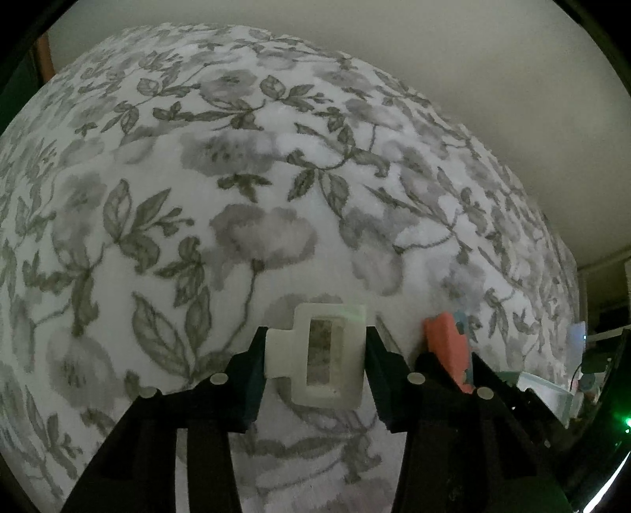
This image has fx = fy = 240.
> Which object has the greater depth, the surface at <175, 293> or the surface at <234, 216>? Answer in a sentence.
Ranking the surface at <175, 293> and the surface at <234, 216> by depth, the farther comes out as the surface at <234, 216>.
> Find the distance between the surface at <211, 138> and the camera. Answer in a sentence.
The surface at <211, 138> is at a depth of 15.0 centimetres.
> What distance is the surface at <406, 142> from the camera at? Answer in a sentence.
In camera coordinates, the surface at <406, 142> has a depth of 21.6 centimetres.
